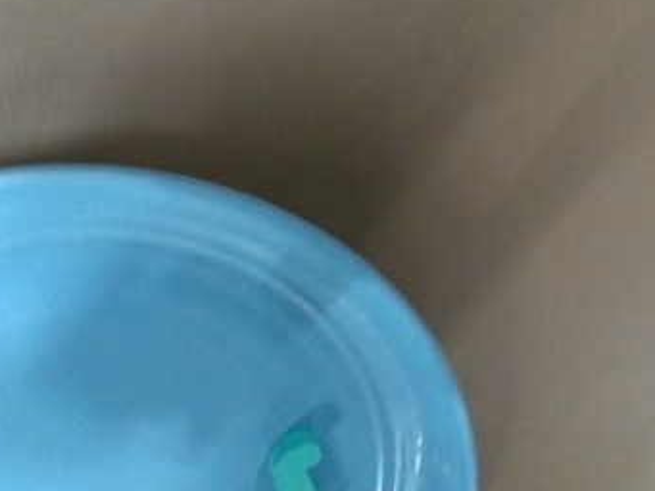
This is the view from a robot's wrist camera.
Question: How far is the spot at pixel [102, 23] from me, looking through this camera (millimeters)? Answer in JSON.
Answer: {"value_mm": 167}

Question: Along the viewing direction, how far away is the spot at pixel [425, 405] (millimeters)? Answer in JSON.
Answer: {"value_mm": 190}

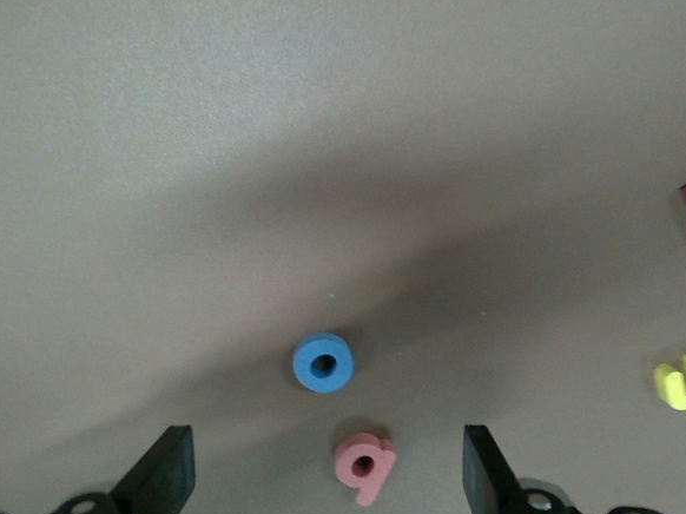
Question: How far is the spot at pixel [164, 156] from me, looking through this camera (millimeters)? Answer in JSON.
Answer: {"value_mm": 172}

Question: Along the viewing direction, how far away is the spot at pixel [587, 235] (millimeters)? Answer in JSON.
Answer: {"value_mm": 194}

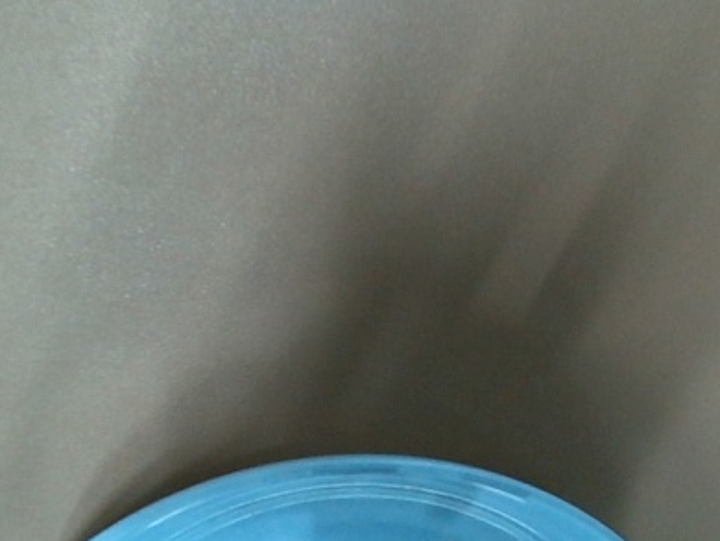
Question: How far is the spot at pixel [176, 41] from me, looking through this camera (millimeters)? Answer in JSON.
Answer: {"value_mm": 162}

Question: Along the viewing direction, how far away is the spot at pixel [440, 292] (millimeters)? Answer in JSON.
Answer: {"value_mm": 176}

